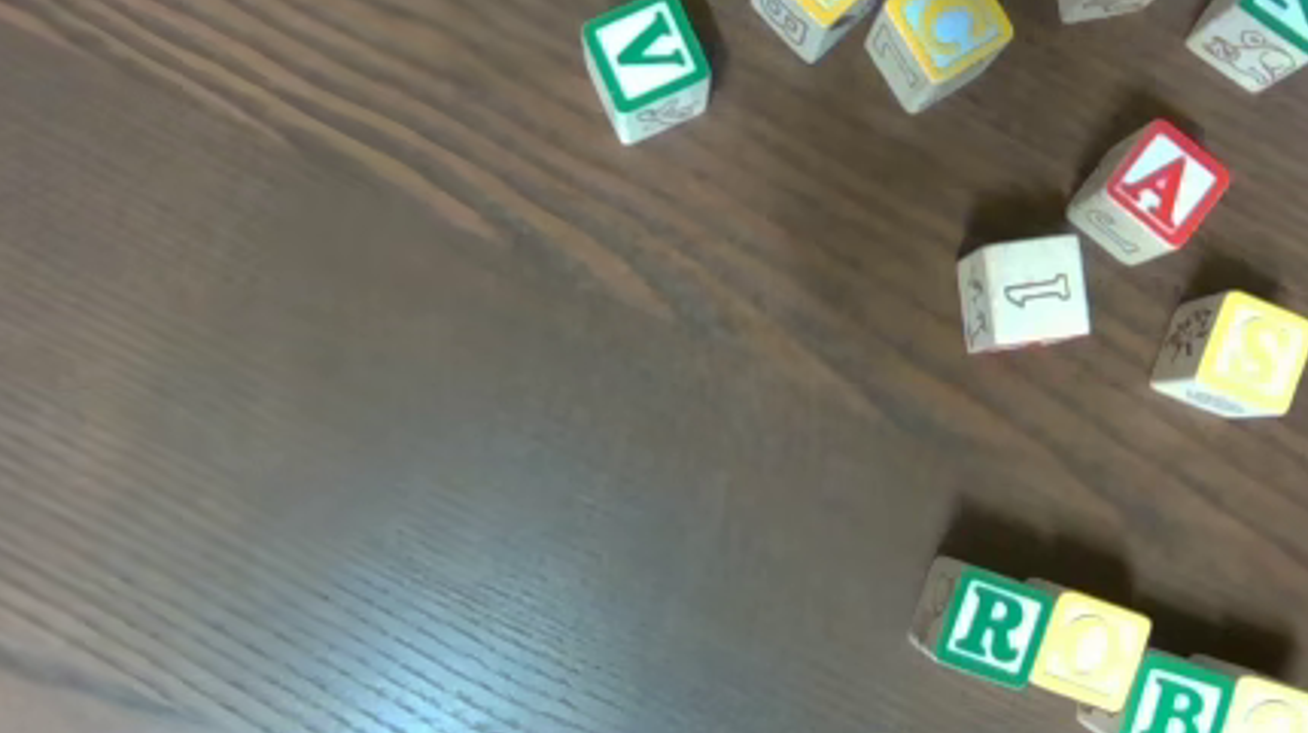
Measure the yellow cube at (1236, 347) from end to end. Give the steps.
Actual span ~ 3.6 cm
Endpoints: (1213, 412), (1254, 298)
Span in pixels = sqrt((1254 - 1213)**2 + (412 - 298)**2) = 121 px
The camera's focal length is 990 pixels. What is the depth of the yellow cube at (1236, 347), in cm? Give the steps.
Distance = focal length * actual span / span in pixels = 990 * 3.6 / 121 = 29.5 cm
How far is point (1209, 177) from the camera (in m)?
0.294
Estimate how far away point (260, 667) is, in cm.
32.0
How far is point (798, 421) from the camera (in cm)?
32.2
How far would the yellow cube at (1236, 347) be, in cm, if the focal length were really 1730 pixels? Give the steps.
Distance = focal length * actual span / span in pixels = 1730 * 3.6 / 121 = 51.5 cm
